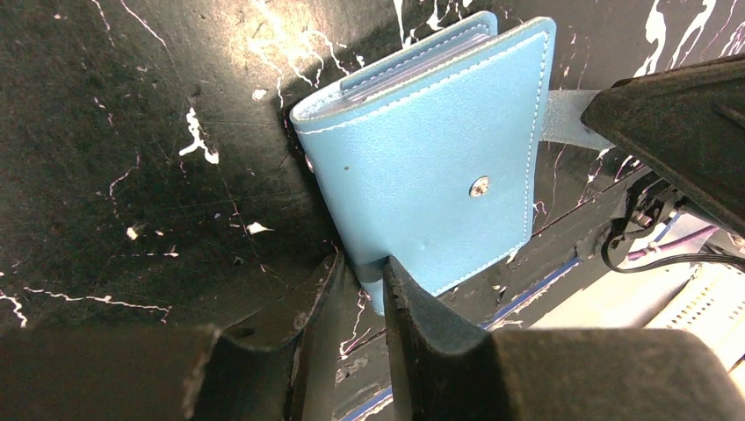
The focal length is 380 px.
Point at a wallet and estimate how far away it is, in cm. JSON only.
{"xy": [420, 132], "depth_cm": 10.9}
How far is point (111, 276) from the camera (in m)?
0.105
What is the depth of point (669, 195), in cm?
31.8
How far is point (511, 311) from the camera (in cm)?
28.4
